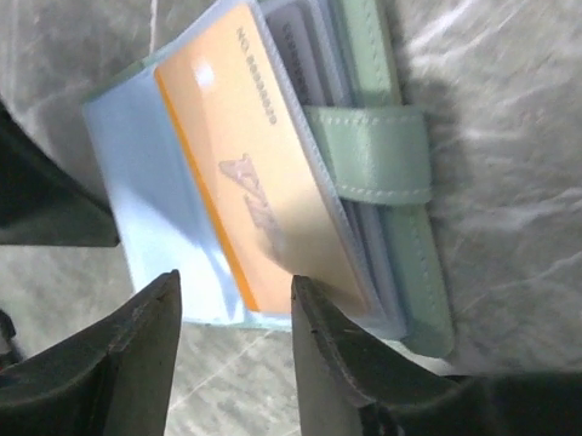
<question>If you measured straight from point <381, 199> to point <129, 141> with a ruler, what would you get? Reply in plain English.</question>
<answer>Close to 11.7 cm.</answer>
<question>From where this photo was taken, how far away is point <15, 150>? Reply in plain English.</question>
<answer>Looks like 23.8 cm.</answer>
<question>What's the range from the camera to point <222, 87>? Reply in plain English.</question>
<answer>Somewhere near 14.4 cm.</answer>
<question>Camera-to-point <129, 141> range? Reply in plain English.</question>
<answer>About 19.8 cm.</answer>
